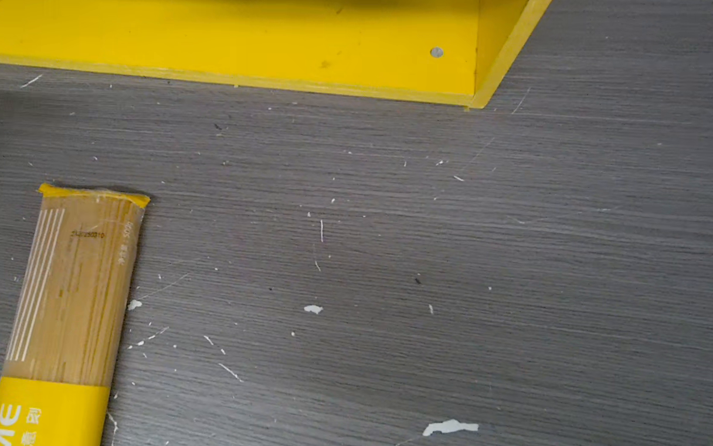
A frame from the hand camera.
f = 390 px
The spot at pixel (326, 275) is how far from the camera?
~0.292 metres

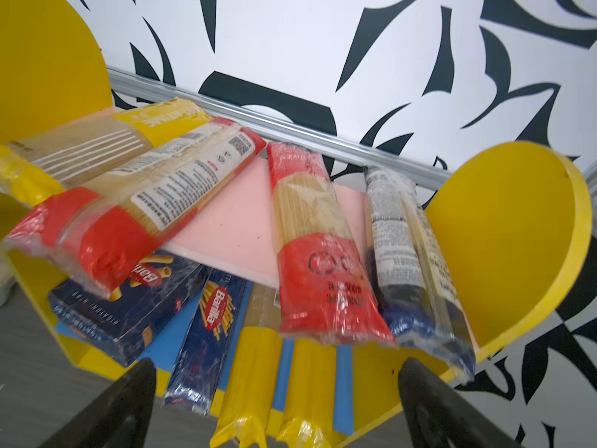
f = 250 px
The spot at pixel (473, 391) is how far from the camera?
~0.609 metres

